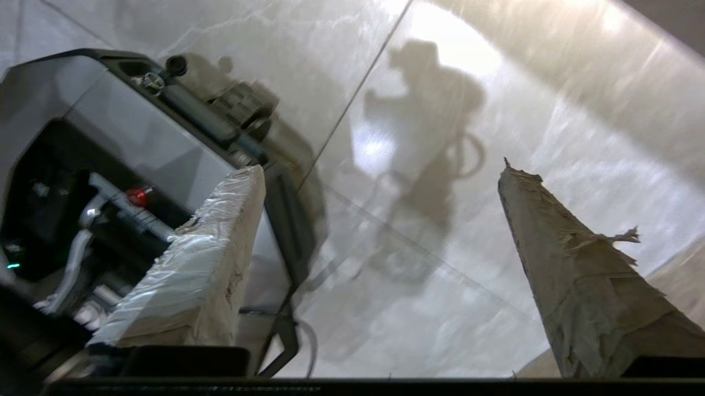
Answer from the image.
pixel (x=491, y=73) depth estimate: 18.6 in
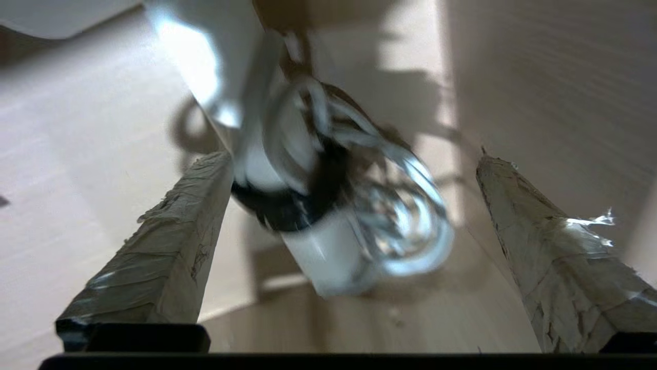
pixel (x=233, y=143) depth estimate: 5.1 in
